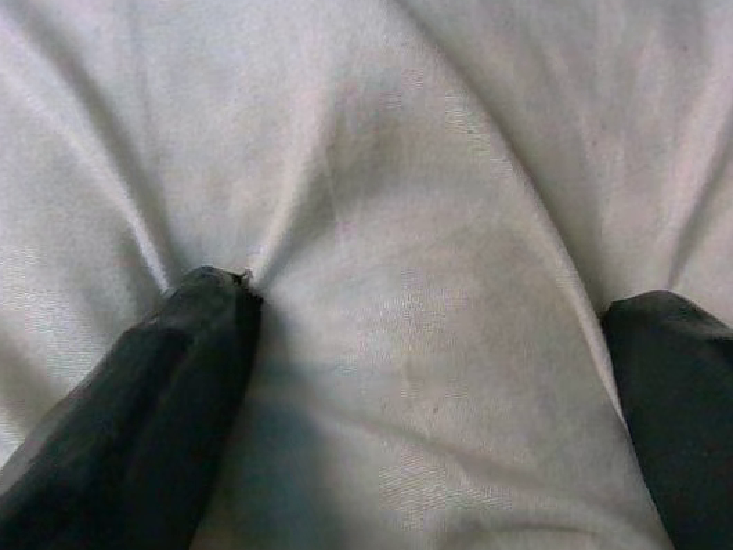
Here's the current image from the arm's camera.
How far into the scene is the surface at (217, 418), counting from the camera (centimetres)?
8.1 centimetres.
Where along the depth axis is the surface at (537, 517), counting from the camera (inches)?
3.2 inches.
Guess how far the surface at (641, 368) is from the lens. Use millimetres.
83 millimetres.
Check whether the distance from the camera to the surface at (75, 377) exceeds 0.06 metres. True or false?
True.
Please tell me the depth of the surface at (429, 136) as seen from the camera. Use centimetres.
9.2 centimetres.
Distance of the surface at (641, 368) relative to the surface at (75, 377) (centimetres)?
8.6 centimetres.
